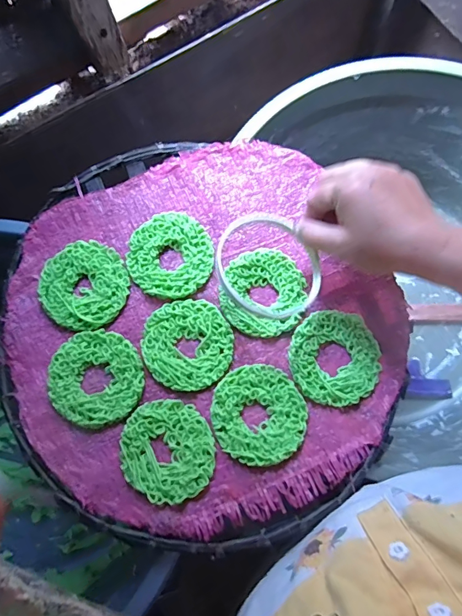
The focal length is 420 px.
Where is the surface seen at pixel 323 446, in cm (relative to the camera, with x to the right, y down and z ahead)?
(7.7, 11.5, 34.9)

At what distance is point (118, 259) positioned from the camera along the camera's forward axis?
0.38m

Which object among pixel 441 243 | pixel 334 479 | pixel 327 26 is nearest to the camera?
pixel 441 243

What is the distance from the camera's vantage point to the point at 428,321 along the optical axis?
1.800 ft

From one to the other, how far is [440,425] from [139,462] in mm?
343

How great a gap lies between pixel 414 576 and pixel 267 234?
0.28m

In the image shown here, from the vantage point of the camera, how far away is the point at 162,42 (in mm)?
608

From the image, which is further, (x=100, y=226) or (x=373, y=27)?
(x=373, y=27)

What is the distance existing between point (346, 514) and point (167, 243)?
267mm

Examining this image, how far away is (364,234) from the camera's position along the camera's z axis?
0.947ft

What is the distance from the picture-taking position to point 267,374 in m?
0.36

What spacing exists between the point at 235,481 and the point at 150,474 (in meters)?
0.07

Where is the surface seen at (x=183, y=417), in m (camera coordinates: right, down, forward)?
(-0.040, 0.092, 0.351)

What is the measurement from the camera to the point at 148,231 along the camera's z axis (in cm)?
38.6

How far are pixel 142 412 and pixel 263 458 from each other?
10.6 centimetres

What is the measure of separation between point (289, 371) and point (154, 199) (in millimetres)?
204

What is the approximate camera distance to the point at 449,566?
9.77 inches

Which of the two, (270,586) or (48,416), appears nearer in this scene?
(270,586)

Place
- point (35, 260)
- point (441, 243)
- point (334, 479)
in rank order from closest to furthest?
point (441, 243) < point (334, 479) < point (35, 260)

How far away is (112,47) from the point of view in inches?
18.62

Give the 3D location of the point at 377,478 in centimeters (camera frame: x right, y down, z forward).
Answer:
(12.2, 14.2, 35.0)

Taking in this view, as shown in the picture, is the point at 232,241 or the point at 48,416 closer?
the point at 48,416

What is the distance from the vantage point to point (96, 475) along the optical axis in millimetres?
340
